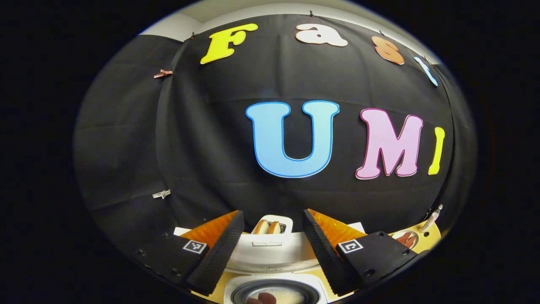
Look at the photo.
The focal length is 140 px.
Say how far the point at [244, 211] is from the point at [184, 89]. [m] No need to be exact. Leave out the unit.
0.70
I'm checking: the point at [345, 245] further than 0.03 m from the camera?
Yes.
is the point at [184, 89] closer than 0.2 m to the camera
No.
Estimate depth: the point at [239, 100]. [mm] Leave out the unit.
473
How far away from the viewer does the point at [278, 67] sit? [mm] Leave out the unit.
420
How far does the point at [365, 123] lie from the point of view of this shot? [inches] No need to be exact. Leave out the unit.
16
